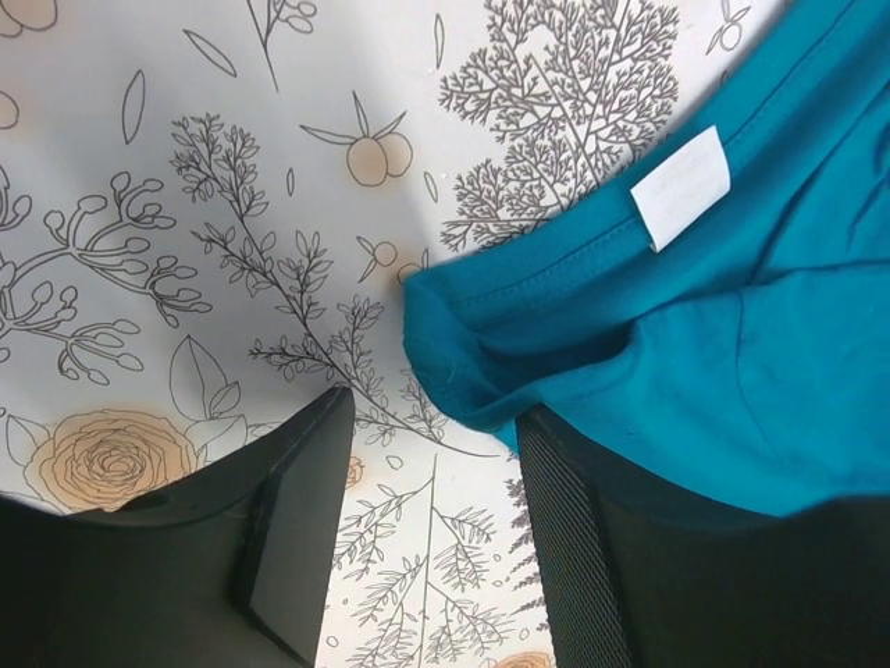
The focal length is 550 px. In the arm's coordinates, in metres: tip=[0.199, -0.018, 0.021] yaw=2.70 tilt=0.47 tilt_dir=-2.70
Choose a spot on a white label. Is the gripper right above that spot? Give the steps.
White label: pixel (687, 184)
Going straight down, the gripper lands at: (424, 397)
Gap right in the picture ≈ 0.070 m
Gap up in the picture ≈ 0.055 m
Picture right, in the arm's axes = (cos(yaw), sin(yaw)) = (cos(2.70), sin(2.70)) = (-0.904, 0.427)
Picture up, in the arm's axes = (-sin(yaw), cos(yaw)) = (-0.427, -0.904)
Move = gap right × picture right + gap up × picture up = 0.070 × (-0.904, 0.427) + 0.055 × (-0.427, -0.904) = (-0.087, -0.020) m
Goal = tip + move = (0.199, -0.018) + (-0.087, -0.020) = (0.112, -0.038) m
Length of the move = √((-0.087)² + (-0.020)²) = 0.089 m
Lined up (within 0.02 m)? 0.089 ≥ 0.02, so no
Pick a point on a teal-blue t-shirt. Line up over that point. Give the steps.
Teal-blue t-shirt: pixel (721, 358)
Going straight down, the gripper lands at: (424, 397)
Gap right in the picture ≈ 0.097 m
Gap up in the picture ≈ -0.002 m
Picture right, in the arm's axes = (cos(yaw), sin(yaw)) = (cos(2.70), sin(2.70)) = (-0.904, 0.427)
Picture up, in the arm's axes = (-sin(yaw), cos(yaw)) = (-0.427, -0.904)
Move = gap right × picture right + gap up × picture up = 0.097 × (-0.904, 0.427) + (-0.002) × (-0.427, -0.904) = (-0.087, 0.043) m
Goal = tip + move = (0.199, -0.018) + (-0.087, 0.043) = (0.112, 0.025) m
Length of the move = √((-0.087)² + 0.043²) = 0.097 m
Lined up before moving (within 0.02 m)? 0.097 ≥ 0.02, so no
